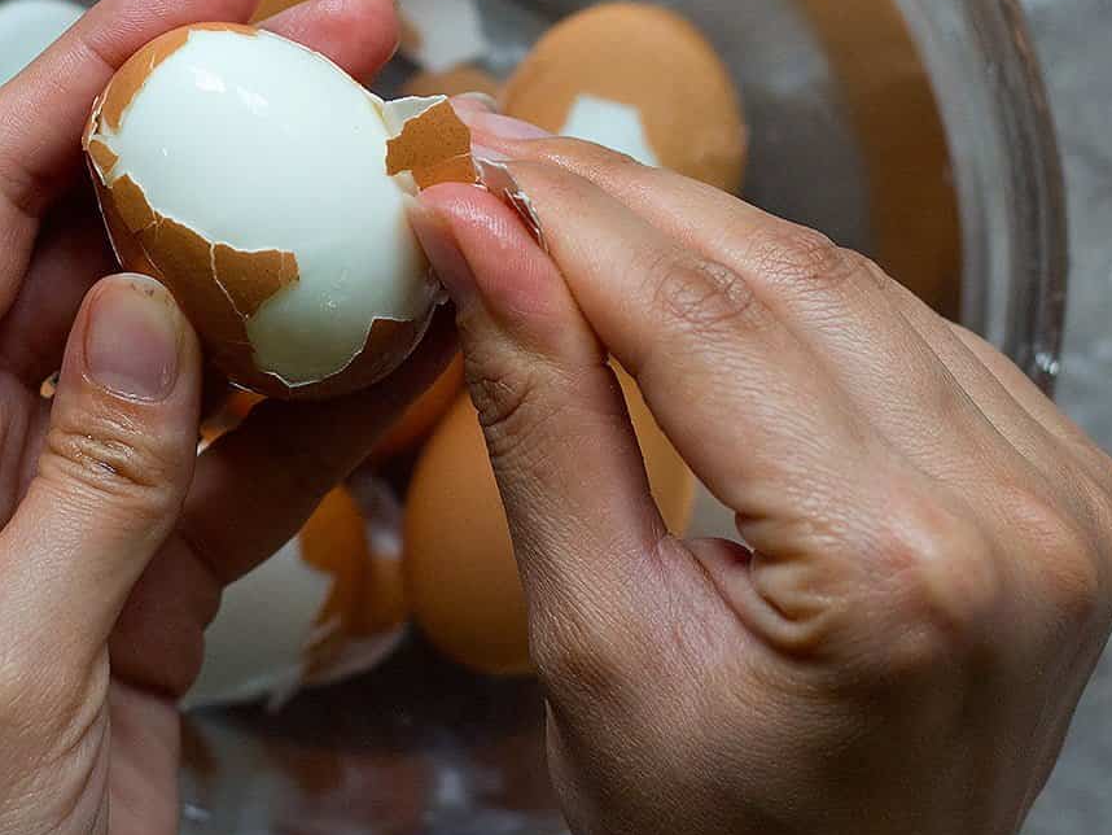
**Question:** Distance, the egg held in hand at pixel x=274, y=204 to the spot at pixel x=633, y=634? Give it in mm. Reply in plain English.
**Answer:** The actual distance between the egg held in hand at pixel x=274, y=204 and the spot at pixel x=633, y=634 is close to 71 millimetres.

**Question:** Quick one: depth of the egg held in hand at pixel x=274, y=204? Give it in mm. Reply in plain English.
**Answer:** The distance between the lens and the egg held in hand at pixel x=274, y=204 is 261 millimetres.

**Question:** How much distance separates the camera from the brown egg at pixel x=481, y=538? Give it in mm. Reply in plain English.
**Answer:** In this image, the depth of the brown egg at pixel x=481, y=538 is roughly 335 millimetres.

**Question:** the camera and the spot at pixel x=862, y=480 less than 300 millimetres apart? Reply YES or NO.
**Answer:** YES

